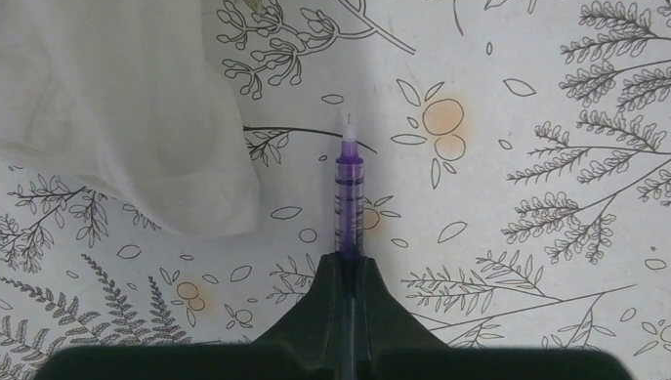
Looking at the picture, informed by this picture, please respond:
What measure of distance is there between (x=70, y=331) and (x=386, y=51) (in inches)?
6.88

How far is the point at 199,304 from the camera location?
0.553ft

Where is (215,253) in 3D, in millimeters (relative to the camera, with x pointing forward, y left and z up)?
(161, 45, -24)

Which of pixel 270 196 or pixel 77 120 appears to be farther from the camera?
pixel 270 196

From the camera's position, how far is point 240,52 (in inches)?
5.44

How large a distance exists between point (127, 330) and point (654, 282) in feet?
0.668

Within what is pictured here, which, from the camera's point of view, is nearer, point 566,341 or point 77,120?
point 77,120

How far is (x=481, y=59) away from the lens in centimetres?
12.6

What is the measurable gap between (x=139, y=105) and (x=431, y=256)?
102mm

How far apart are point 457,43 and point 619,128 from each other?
0.057 metres

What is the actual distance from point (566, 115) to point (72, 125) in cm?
14.1

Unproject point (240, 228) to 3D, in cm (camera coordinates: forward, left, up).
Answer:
(13.9, 3.1, -1.3)

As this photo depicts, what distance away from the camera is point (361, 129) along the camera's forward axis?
0.138 meters

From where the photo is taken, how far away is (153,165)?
12.4cm

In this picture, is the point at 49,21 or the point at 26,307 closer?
the point at 49,21

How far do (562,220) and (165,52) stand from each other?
12.9 cm

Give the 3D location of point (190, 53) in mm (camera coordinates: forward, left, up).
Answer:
(116, 38, 36)

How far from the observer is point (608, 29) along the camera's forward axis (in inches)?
4.65

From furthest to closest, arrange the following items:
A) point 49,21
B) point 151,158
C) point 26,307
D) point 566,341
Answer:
point 26,307 > point 566,341 > point 151,158 > point 49,21

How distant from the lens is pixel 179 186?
131 mm

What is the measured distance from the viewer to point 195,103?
0.400 feet

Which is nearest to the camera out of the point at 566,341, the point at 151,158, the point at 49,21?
the point at 49,21

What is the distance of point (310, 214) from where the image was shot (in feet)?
0.490
